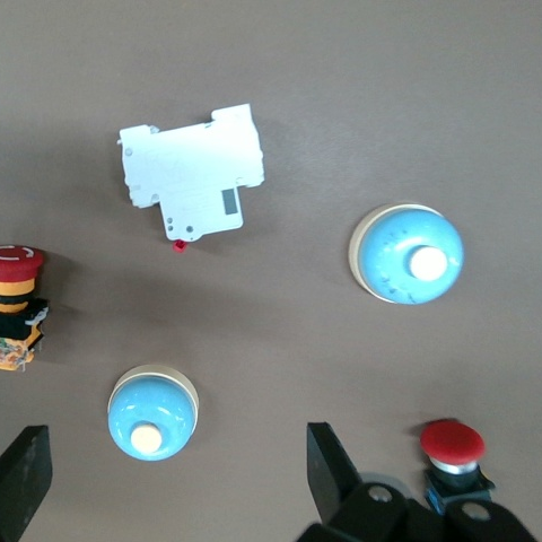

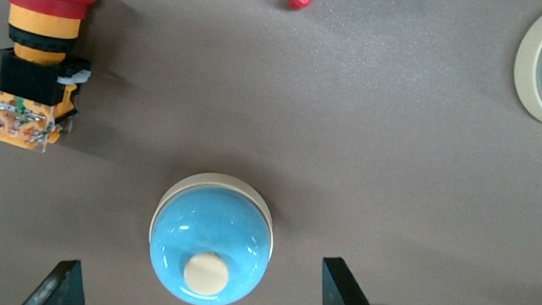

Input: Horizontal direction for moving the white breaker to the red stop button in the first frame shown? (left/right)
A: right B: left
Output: B: left
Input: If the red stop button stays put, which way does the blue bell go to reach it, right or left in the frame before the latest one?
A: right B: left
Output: B: left
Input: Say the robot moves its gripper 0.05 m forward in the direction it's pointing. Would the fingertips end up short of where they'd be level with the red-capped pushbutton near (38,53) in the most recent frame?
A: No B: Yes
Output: A: No
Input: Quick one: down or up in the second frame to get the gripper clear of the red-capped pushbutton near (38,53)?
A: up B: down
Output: B: down
